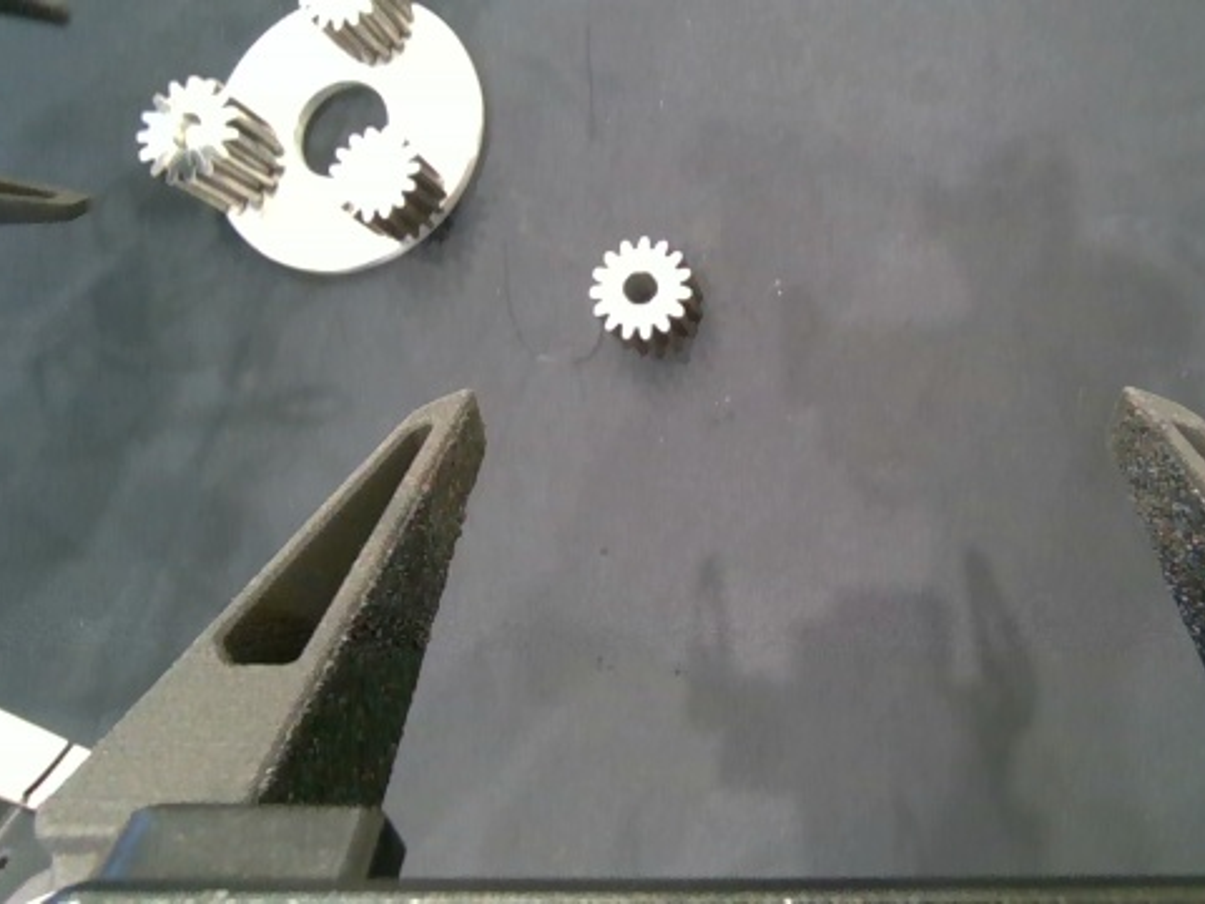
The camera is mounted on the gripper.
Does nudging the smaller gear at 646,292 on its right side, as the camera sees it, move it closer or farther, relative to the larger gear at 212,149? Closer
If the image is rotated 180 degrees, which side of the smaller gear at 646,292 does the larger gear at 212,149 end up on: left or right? Right
